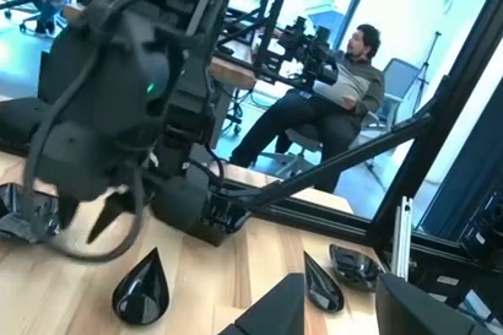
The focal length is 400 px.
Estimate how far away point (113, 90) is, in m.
0.250
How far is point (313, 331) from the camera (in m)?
0.448
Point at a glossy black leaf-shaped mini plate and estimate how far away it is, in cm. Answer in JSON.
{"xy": [357, 269], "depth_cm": 56.5}
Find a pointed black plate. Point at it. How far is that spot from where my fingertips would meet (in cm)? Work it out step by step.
Where the fingertips would meet: at (343, 294), depth: about 11.0 cm
Pointed black plate: at (141, 298), depth: about 37.1 cm
Ahead = object depth - fingertip depth = 37.1 - 11.0 = 26.1 cm
Right of the fingertips: about -16.5 cm
Down from the fingertips: about 5.0 cm
Total distance = sqrt(ahead^2 + right^2 + down^2) = sqrt(26.1^2 + (-16.5)^2 + 5.0^2) = 31.3 cm
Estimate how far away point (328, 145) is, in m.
2.714
